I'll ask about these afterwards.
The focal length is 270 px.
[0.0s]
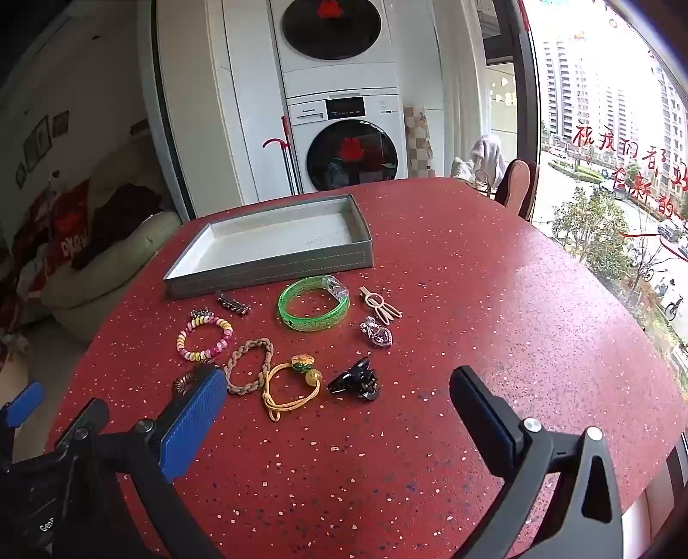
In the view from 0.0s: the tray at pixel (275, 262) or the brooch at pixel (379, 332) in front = brooch
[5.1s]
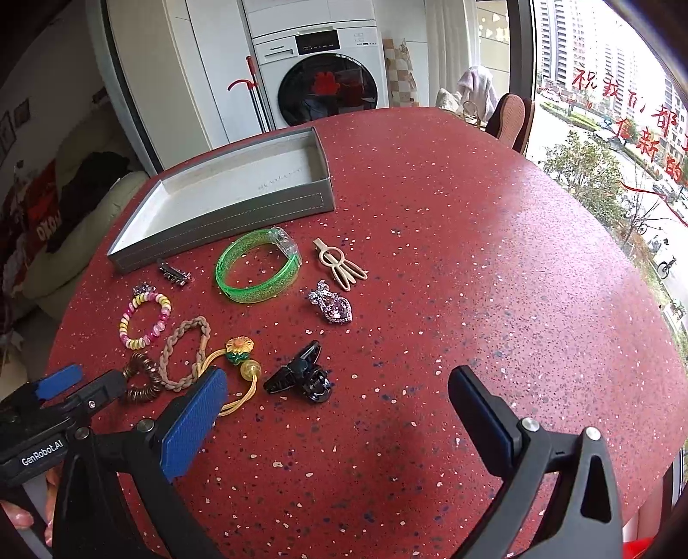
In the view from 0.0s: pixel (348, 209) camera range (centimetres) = 48.2
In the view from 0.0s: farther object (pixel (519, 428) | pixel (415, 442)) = pixel (415, 442)
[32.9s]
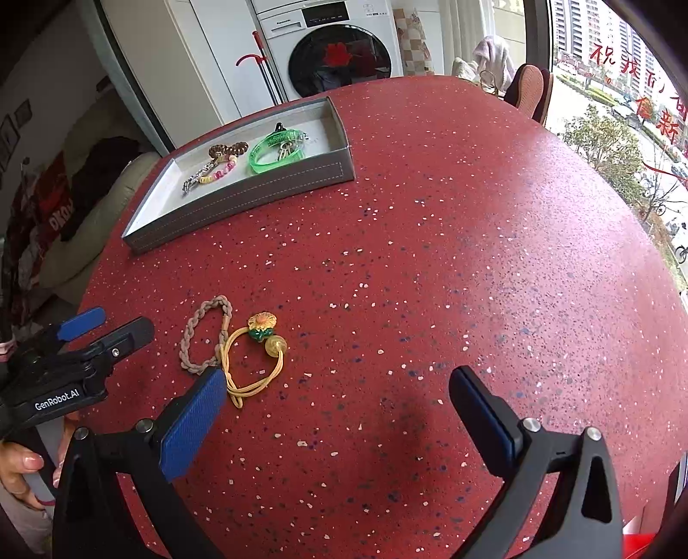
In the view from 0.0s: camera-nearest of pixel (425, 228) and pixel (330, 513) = pixel (330, 513)
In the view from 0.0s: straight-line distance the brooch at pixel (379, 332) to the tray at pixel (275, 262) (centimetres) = 15.5
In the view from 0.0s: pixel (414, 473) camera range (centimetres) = 13.5
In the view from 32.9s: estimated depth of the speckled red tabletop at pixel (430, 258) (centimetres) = 17.4
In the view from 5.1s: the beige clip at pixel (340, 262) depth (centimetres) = 20.2
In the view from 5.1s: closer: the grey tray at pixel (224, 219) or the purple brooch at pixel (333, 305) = purple brooch
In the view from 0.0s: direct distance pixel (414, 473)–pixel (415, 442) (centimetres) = 2.3
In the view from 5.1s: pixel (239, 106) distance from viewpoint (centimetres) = 102.9
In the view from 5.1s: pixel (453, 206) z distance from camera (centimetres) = 23.6
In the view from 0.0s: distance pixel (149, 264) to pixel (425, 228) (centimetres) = 55.6
